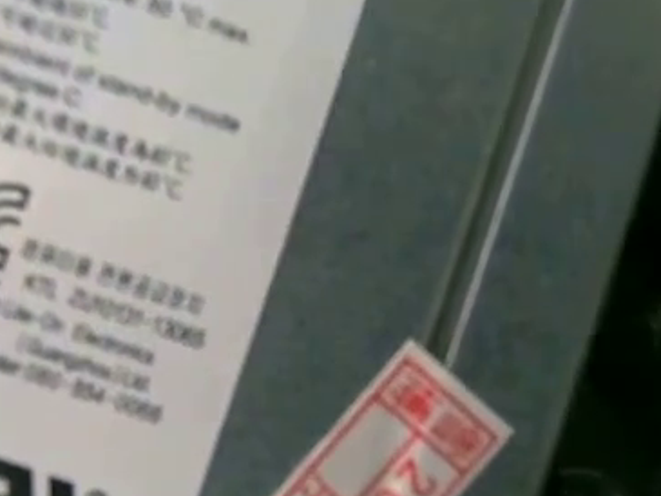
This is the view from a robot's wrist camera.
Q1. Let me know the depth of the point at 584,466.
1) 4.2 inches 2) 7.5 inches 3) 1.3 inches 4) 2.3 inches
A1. 2) 7.5 inches

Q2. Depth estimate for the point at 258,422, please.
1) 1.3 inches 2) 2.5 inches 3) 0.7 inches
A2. 1) 1.3 inches

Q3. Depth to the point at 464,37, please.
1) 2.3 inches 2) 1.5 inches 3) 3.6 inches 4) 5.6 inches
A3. 2) 1.5 inches

